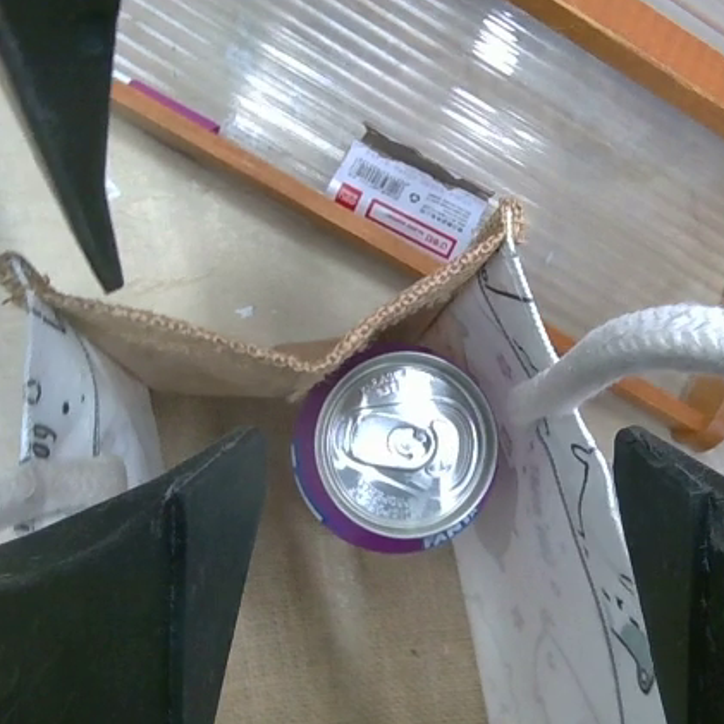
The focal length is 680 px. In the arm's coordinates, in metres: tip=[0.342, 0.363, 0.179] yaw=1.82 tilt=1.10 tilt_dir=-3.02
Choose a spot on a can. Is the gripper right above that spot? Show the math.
Can: pixel (396, 435)
Going straight down, the gripper lands at: (402, 454)
Error right in the picture ≈ -0.002 m
Error up in the picture ≈ 0.005 m
Picture right, in the arm's axes = (cos(yaw), sin(yaw)) = (cos(1.82), sin(1.82)) = (-0.247, 0.969)
Picture up, in the arm's axes = (-sin(yaw), cos(yaw)) = (-0.969, -0.247)
Move = error right × picture right + error up × picture up = -0.002 × (-0.247, 0.969) + 0.005 × (-0.969, -0.247) = (-0.004, -0.003) m
Target = tip + move = (0.342, 0.363) + (-0.004, -0.003) = (0.338, 0.360) m
Length of the move = √((-0.004)² + (-0.003)²) = 0.005 m
Lined up (within 0.02 m)? 0.005 < 0.02, so yes
